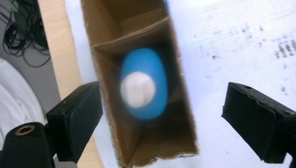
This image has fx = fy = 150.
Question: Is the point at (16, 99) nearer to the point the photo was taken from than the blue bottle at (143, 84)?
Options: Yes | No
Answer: No

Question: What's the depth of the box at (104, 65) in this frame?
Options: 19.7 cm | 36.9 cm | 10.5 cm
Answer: 19.7 cm

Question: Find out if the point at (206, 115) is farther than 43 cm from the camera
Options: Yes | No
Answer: No

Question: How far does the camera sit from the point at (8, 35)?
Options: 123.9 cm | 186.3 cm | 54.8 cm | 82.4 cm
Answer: 123.9 cm

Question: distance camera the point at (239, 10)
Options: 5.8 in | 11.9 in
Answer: 11.9 in

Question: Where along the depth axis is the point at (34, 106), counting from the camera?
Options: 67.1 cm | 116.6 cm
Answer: 116.6 cm

